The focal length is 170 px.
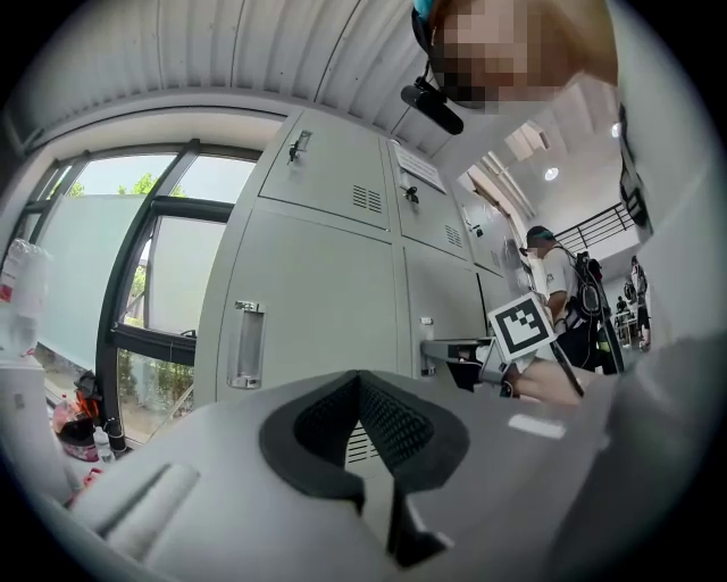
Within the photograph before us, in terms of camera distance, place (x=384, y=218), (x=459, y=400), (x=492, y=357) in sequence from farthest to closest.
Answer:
(x=384, y=218)
(x=492, y=357)
(x=459, y=400)

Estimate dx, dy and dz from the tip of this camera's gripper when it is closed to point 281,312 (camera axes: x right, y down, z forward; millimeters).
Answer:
(-114, -23, 105)

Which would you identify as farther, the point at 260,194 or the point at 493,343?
the point at 260,194

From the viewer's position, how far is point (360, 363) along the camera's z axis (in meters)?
0.24

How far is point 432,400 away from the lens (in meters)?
0.07

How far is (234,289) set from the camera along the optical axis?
0.20 meters

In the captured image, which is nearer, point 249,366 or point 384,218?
point 249,366

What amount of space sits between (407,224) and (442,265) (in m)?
0.13

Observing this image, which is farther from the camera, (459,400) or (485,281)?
(485,281)

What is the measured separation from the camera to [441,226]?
0.45m

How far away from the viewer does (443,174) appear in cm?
60.3

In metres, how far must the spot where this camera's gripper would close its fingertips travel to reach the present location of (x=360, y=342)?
0.14

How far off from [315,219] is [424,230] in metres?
0.27

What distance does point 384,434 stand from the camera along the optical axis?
7.4 cm

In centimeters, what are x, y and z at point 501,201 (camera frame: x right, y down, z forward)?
(454.8, -283.5, 429.5)

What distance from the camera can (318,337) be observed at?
8.95 inches

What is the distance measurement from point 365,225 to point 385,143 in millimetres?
406

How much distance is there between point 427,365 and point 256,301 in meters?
0.30

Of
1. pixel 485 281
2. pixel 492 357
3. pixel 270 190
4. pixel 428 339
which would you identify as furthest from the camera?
pixel 485 281

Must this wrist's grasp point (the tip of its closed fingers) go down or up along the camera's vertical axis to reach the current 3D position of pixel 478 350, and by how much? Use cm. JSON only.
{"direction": "down", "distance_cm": 2.9}

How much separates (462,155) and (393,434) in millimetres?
1994

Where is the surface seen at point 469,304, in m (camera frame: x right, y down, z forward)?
(0.283, 0.040, 0.404)

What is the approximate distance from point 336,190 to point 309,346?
0.29 meters

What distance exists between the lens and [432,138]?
1.30 metres

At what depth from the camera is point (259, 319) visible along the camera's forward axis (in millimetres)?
200

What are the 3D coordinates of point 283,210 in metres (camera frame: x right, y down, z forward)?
(-0.129, -0.129, 0.255)

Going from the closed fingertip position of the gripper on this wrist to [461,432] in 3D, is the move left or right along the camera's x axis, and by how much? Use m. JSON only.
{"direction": "right", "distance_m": 0.026}
